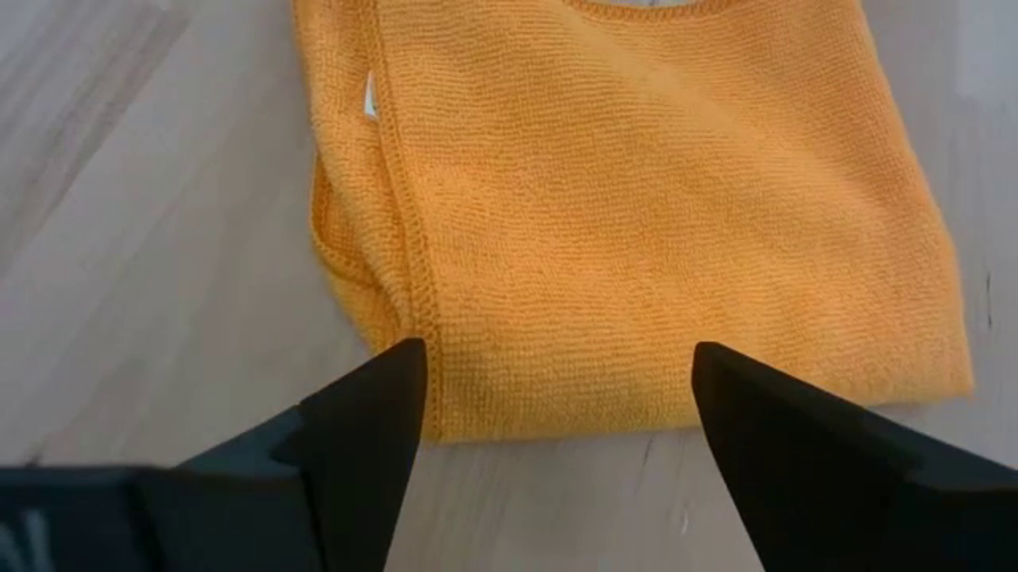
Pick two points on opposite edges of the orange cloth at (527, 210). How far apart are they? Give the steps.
Actual size: about 20.2 cm
Edges: (312, 227), (923, 180)
Apparent size = sqrt((923 - 312)^2 + (227 - 180)^2) = 613 px
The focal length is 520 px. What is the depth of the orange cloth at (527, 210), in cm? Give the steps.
Depth = focal length * actual size / apparent size = 520 * 20.2 / 613 = 17.1 cm
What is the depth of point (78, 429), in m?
0.123
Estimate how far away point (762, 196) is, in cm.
16.6
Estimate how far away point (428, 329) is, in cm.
12.3
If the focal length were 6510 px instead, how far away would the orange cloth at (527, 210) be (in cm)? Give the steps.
Depth = focal length * actual size / apparent size = 6510 * 20.2 / 613 = 214.5 cm
